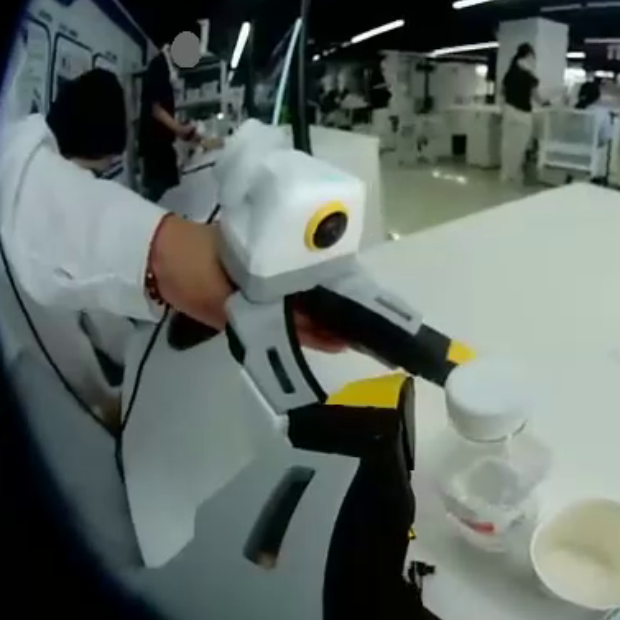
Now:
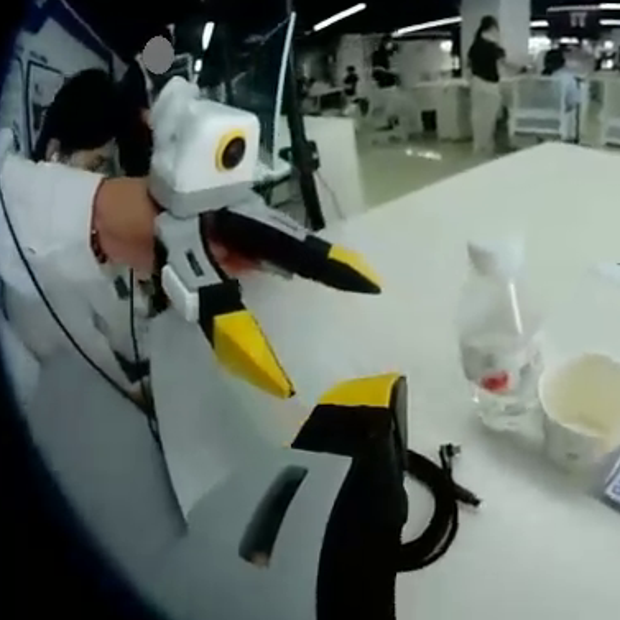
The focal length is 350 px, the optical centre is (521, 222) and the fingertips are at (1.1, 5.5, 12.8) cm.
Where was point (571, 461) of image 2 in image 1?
[561, 599]
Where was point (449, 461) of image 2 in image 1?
[420, 580]
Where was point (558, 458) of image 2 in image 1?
[547, 592]
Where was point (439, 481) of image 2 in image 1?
[408, 596]
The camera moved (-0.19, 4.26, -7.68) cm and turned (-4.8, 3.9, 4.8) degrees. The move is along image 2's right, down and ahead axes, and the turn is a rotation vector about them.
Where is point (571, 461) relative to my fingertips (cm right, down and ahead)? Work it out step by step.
In image 1: (561, 599)
Lens distortion: too large to triangulate
Depth by eye ≈ 20.7 cm
Right of the camera ≈ 3.6 cm
Down from the camera ≈ 17.3 cm
Offset = (right, down, depth) − fingertips = (3.6, 17.3, 20.7) − (1.1, 5.5, 12.8) = (2.5, 11.8, 7.9) cm
If I closed now, would that point be between the fingertips? no
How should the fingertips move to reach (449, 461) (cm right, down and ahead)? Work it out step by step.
In image 1: (420, 580)
Lens distortion: too large to triangulate
Depth by eye ≈ 21.5 cm
Right of the camera ≈ -5.4 cm
Down from the camera ≈ 18.2 cm
Offset = (right, down, depth) − fingertips = (-5.4, 18.2, 21.5) − (1.1, 5.5, 12.8) = (-6.5, 12.7, 8.7) cm
If I closed now, would that point be between the fingertips? no
